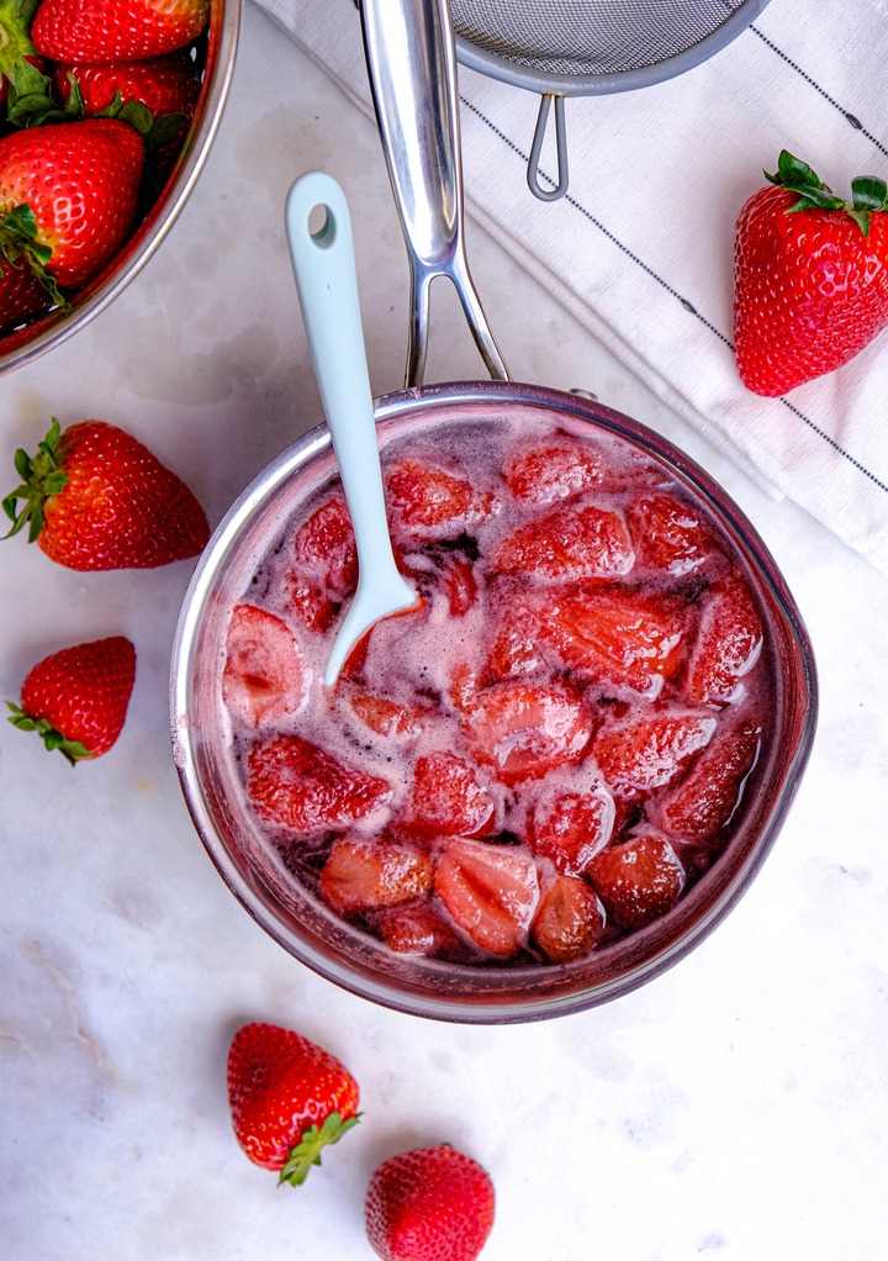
Input: Is it more than 30 centimetres from the camera to the spot at pixel (x=233, y=690)?
Output: yes
Input: camera to the fresh whole strawberry located at (x=287, y=1099) distance pls
In cm, please. Leave out the unit.
Output: 51.6
Input: From where this photo was taken, how far away is the strawberry green calyx located at (x=313, y=1148) in cm? Leave out the unit.
Output: 51.9
Input: Along the viewing direction, how far away is the spot at pixel (x=148, y=819) in cm? Leave out the unit.
Output: 53.5
Input: Work out how far the spot at pixel (x=139, y=838) is from the camera's viewpoint. In cm, please. Leave out the unit.
Output: 53.5
Input: Compute the depth of the spot at pixel (x=857, y=648) in camera coordinates. In cm, please. Leave out the unit.
Output: 52.5
Input: Kindly provide the distance between the fresh whole strawberry located at (x=287, y=1099) and the strawberry green calyx located at (x=313, y=1148). In cm, please. Leave out the unit.
Output: 1.8
Input: Distance between the spot at pixel (x=148, y=819) and the spot at pixel (x=233, y=690) please
In cm, please. Leave out the unit.
Output: 7.8
